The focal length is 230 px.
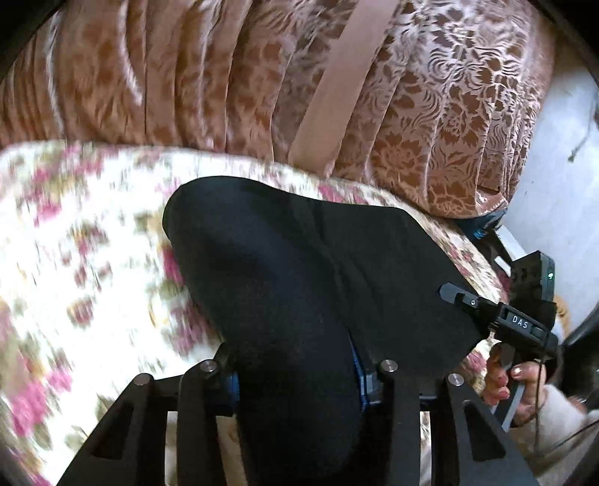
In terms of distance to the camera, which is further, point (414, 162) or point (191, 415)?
point (414, 162)

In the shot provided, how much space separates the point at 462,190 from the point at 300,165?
513mm

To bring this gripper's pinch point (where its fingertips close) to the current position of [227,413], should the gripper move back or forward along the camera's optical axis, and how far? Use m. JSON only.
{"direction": "back", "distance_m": 0.065}

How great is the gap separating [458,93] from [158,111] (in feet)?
2.47

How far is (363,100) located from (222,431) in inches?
24.82

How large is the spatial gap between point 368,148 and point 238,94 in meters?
0.37

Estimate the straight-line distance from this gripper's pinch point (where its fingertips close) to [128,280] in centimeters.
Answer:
17.7

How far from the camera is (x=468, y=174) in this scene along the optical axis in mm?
512

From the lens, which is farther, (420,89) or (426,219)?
(426,219)

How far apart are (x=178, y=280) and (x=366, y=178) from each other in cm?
67.0

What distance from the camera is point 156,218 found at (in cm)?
25.1

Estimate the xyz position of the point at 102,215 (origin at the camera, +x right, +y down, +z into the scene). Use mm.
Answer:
(-256, -58, 216)

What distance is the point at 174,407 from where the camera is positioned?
6.3cm

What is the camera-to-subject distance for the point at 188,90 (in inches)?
12.56

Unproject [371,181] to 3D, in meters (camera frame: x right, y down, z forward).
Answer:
(0.253, -0.266, 0.719)

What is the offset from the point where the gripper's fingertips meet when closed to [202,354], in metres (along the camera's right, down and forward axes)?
(-0.080, 0.046, 0.041)

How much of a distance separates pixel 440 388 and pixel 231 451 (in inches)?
6.08

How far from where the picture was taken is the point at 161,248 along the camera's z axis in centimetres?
22.6

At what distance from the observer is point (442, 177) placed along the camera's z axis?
1.936 ft

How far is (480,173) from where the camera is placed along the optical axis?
1.987ft

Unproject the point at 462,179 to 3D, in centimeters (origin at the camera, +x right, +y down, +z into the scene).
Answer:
(50.8, -24.6, 53.9)

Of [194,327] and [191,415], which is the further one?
[194,327]

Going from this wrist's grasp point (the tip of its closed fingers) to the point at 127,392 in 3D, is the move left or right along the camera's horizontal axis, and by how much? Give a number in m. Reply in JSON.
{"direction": "left", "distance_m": 0.060}

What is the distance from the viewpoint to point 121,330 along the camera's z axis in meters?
0.15

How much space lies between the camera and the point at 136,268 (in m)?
0.20

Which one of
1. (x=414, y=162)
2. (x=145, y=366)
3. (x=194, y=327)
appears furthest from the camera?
(x=414, y=162)

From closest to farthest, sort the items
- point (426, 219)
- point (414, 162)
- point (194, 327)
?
point (194, 327) < point (414, 162) < point (426, 219)
